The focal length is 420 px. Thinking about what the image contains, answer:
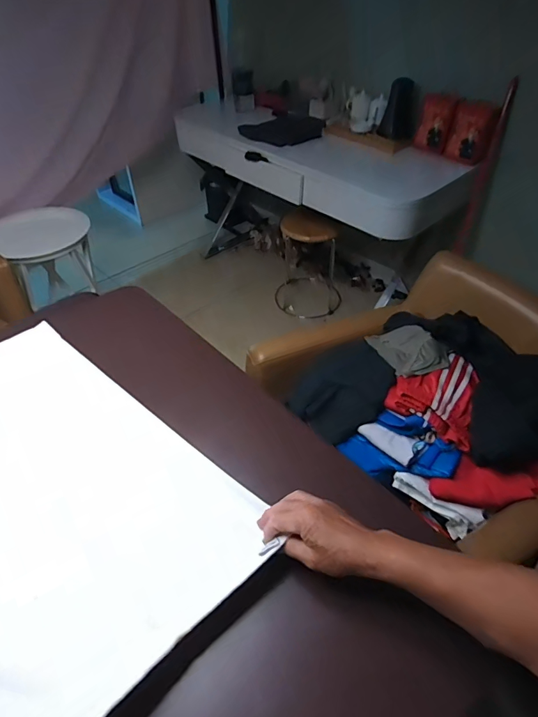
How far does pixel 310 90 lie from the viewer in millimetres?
1907

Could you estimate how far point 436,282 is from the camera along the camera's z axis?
1.05 meters

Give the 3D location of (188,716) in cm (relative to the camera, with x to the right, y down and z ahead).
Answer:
(-8.8, 39.2, 46.1)

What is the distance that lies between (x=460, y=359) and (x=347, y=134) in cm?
123.0

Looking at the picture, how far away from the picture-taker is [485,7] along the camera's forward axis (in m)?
1.34

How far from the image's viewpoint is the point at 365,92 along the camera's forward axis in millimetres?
1819

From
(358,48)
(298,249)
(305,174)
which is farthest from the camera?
(298,249)

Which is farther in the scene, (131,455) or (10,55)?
(10,55)

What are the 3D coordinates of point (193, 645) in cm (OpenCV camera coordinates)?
(-8.9, 33.9, 49.7)

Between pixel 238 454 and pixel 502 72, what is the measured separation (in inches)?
59.56

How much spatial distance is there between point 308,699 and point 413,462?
0.46 meters

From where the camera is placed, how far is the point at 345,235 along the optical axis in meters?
2.09

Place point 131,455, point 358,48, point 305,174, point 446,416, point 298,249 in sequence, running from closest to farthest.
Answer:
point 131,455
point 446,416
point 305,174
point 358,48
point 298,249

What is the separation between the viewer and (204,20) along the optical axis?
206.5cm

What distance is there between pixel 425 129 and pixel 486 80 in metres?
0.28

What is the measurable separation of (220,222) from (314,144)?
948 mm

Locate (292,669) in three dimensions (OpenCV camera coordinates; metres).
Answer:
(0.028, 0.367, 0.497)

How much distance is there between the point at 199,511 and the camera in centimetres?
61.3

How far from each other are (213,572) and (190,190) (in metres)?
2.46

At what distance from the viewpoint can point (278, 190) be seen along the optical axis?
67.39 inches

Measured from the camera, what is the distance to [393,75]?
5.601ft

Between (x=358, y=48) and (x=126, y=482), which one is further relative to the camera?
(x=358, y=48)

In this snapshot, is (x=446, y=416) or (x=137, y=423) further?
(x=446, y=416)
